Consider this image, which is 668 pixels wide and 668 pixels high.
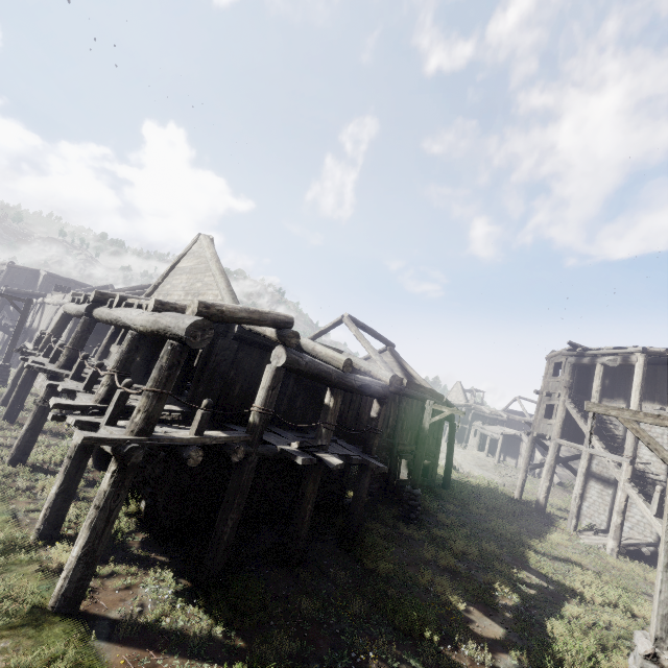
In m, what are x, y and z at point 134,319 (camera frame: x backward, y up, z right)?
(-7.84, 0.33, -4.69)

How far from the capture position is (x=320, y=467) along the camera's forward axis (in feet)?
29.1

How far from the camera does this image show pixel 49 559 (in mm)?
6172

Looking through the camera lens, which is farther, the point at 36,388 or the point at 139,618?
the point at 36,388

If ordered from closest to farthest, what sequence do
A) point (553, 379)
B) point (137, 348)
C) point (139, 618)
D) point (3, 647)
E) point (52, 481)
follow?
point (3, 647) → point (139, 618) → point (137, 348) → point (52, 481) → point (553, 379)

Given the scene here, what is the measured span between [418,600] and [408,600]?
2.50 ft

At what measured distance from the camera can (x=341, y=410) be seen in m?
12.8

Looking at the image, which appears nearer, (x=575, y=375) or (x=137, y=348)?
(x=137, y=348)

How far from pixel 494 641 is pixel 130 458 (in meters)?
8.43

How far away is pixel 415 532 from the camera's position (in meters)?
11.7

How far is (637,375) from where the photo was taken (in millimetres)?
16469

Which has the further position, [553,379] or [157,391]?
[553,379]

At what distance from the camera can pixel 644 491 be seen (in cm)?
1669

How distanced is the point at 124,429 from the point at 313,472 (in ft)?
15.0

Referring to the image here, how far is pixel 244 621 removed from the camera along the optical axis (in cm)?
587

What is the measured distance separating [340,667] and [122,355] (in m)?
7.36

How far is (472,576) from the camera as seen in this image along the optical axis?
1000 centimetres

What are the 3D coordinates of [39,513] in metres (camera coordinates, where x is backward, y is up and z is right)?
(-7.65, -4.10, -6.75)

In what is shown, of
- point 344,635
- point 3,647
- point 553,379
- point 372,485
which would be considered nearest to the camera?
point 3,647

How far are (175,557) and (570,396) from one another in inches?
884

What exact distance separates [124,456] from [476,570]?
10674 millimetres

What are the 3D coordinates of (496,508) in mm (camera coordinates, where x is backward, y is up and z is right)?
(-17859, -9348, 8679)

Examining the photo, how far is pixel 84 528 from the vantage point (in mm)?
5348
